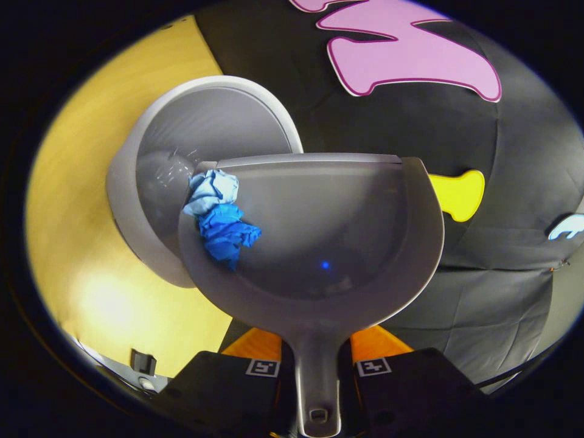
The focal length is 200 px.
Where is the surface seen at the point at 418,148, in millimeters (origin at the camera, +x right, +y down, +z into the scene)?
(261, -173, 321)

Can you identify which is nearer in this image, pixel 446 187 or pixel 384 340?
pixel 384 340

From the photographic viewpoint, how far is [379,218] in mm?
160

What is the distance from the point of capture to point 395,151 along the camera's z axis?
359 millimetres

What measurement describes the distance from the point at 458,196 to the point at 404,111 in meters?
0.251

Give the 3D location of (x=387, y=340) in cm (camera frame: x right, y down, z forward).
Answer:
(4.9, 7.5, 7.6)

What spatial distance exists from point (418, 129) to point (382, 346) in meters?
0.410

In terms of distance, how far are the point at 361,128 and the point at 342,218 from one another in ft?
1.037

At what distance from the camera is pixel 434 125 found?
261 mm

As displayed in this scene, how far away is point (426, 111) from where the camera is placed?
0.821 ft

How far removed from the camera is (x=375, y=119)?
0.328 meters

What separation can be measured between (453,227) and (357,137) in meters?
0.382

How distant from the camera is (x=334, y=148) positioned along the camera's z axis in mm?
432

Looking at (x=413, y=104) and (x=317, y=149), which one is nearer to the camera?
(x=413, y=104)

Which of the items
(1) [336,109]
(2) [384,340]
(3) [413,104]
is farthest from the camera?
(1) [336,109]

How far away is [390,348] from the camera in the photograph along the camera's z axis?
0.227 ft

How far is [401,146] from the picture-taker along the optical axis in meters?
0.343
